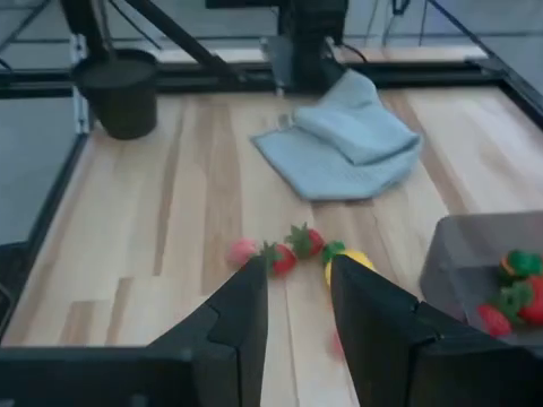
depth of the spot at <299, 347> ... 34.5 cm.
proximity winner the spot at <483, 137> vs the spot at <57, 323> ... The spot at <57, 323>.
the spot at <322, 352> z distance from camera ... 34.3 cm.
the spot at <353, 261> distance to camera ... 10.1 cm.
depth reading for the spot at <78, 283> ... 38.5 cm.
